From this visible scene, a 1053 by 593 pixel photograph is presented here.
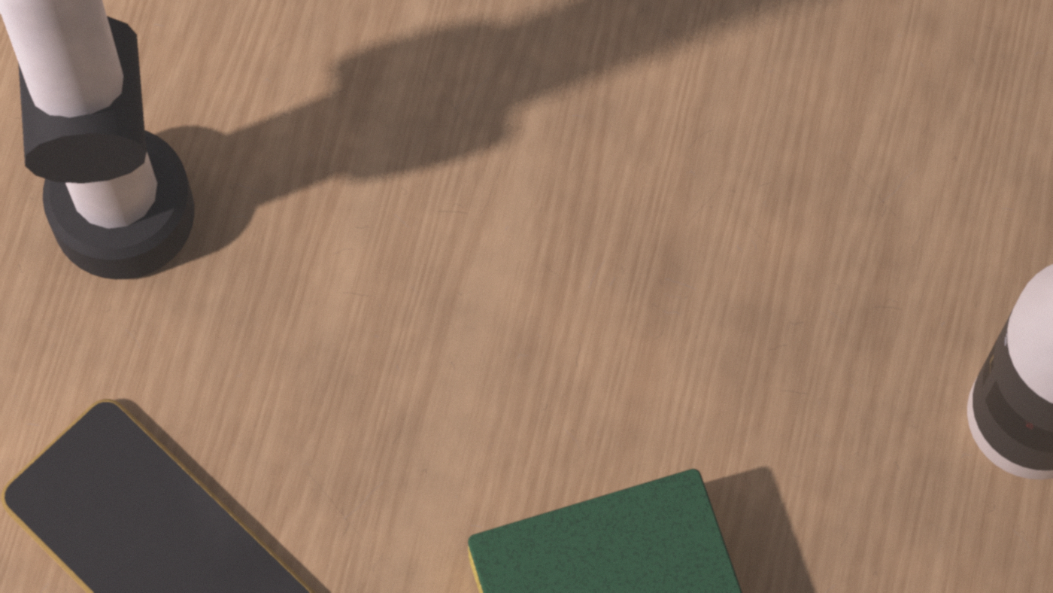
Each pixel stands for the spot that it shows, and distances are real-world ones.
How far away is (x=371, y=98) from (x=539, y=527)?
0.249m

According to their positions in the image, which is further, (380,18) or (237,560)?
(380,18)

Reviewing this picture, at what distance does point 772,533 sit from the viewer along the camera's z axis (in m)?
1.230

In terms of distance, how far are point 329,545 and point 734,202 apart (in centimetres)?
26.4

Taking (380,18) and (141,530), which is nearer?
(141,530)

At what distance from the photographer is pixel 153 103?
1306mm

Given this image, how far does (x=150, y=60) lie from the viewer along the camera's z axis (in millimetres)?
1314

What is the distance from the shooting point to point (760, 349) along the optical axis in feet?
4.140

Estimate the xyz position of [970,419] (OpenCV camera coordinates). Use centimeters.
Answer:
(21.3, 5.9, 124.4)

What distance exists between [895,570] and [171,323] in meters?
0.369

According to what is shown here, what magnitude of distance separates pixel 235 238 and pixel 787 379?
0.920ft

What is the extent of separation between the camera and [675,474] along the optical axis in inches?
47.49

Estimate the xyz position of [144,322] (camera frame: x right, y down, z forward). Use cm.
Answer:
(-18.7, 1.3, 126.5)

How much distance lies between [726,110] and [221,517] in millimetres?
326

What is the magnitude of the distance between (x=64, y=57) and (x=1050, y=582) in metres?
0.520

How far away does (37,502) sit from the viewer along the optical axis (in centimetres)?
122.4

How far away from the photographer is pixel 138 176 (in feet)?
3.974

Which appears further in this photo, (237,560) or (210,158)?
(210,158)

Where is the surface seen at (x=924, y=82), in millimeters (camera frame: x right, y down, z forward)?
(202, -108, 1313)

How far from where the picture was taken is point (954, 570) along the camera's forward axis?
4.016ft

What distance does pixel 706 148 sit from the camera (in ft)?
4.262
